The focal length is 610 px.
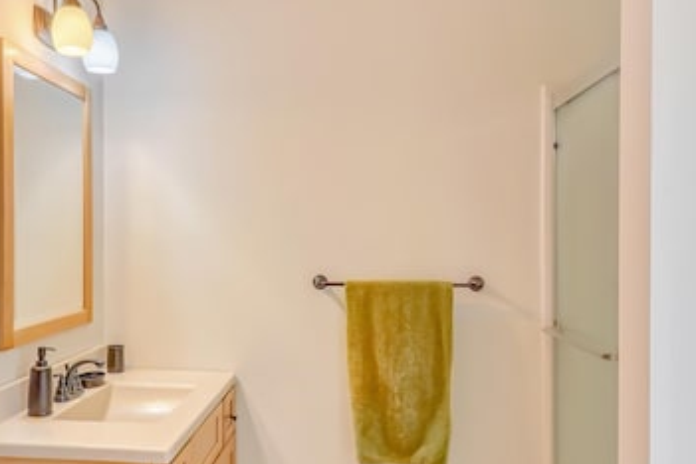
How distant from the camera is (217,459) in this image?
199cm

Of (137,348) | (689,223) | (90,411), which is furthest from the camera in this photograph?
(137,348)

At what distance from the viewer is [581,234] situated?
2.11 metres

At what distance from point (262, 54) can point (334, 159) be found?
49 cm

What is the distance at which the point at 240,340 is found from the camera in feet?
7.69

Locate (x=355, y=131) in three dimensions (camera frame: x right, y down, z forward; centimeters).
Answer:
(2, -37, 238)

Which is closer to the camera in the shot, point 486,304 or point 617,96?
point 617,96

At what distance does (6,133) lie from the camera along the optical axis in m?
1.62

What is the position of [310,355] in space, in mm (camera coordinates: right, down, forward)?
(-152, 485, 2347)

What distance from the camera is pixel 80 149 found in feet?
6.98

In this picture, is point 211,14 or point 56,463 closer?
point 56,463

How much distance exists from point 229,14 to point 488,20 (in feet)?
3.20

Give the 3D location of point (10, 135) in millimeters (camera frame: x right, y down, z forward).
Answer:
(-943, -268, 1641)

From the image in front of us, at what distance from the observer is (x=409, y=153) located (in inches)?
93.5

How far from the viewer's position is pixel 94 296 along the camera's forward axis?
87.7 inches

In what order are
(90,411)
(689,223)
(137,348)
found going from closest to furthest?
(689,223), (90,411), (137,348)

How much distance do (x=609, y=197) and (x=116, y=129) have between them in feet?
5.80

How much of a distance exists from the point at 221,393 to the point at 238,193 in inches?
30.6

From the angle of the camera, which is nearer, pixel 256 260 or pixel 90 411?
pixel 90 411

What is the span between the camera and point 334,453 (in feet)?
7.64

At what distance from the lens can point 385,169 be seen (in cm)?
237

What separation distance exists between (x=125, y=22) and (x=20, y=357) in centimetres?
137

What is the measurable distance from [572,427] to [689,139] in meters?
1.27
